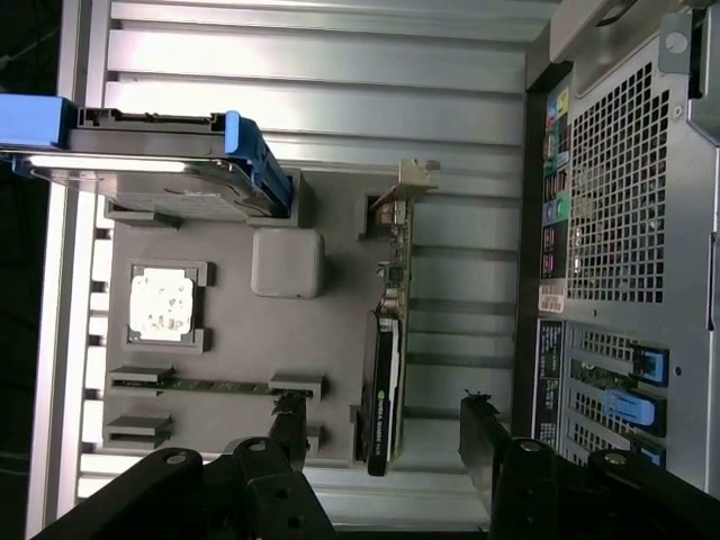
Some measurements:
Give the depth of the spot at pixel (307, 523) relative to the camera. Answer in cm.
7.4

From this vantage point, how far off is the gpu at (383, 393)? Answer in cm.
24.6

Can you tell how far the grey tray at (327, 338) is from the camera? Answer in cm.
32.3

What's the camera depth reading for the spot at pixel (187, 111)? Answer in cm.
33.4

Where along the depth axis is the spot at pixel (329, 381), counting from the camera? Answer in cm.
32.2

What's the z-distance of the spot at pixel (476, 519) from the camera? Answer in cm.
32.6

Is the spot at pixel (410, 162) more distant from the camera than 10 centimetres?
Yep

How far away from the viewer does the spot at pixel (320, 150) sit? Answer in cm.
33.3

